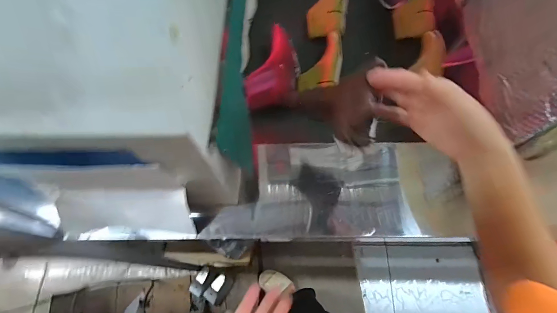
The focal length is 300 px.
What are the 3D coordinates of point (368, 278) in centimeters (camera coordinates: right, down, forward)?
(39.1, 52.9, 127.7)

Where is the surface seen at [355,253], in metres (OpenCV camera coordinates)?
(0.342, 0.430, 1.307)

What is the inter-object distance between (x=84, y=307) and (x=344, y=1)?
1470 mm

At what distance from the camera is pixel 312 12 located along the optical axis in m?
0.903

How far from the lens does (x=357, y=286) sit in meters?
1.192

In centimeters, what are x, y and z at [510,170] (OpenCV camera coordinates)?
(24.7, 1.5, 31.6)

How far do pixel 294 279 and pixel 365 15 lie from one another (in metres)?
1.068

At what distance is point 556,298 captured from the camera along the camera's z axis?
0.279m

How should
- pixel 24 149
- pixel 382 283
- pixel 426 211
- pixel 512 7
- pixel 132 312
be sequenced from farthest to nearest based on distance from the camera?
pixel 382 283 > pixel 132 312 > pixel 426 211 > pixel 512 7 > pixel 24 149

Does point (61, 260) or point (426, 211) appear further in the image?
point (61, 260)

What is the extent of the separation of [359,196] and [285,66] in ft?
3.360

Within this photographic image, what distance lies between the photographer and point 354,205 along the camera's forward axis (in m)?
1.608

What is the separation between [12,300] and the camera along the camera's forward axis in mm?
1320

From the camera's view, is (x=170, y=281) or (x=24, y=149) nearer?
(x=24, y=149)

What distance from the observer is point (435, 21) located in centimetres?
87.9

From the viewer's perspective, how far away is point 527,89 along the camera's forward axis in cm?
55.7

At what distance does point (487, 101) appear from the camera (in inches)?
25.00

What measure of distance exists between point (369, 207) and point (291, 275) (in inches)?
22.92

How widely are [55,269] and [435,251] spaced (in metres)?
1.714

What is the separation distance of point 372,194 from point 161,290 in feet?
3.611

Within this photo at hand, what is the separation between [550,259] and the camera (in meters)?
0.320

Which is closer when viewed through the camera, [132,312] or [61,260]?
[132,312]

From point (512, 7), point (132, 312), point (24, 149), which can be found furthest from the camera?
point (132, 312)
